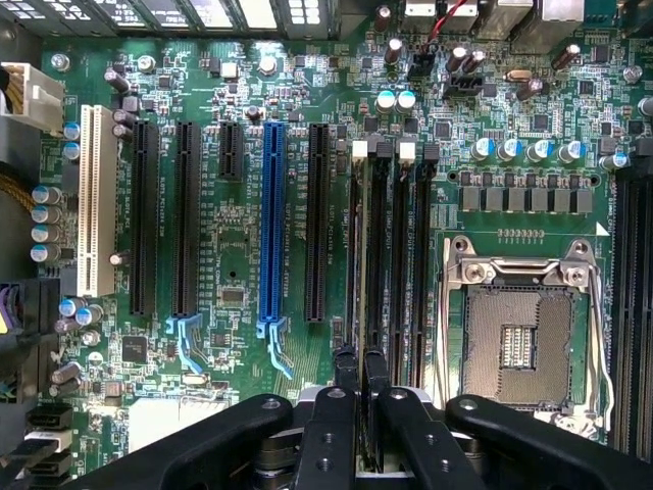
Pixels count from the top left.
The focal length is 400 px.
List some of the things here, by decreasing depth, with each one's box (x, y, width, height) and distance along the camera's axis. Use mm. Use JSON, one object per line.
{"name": "green computer motherboard", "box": [43, 22, 610, 453], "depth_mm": 190}
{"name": "white power connector", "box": [0, 62, 65, 74], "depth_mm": 177}

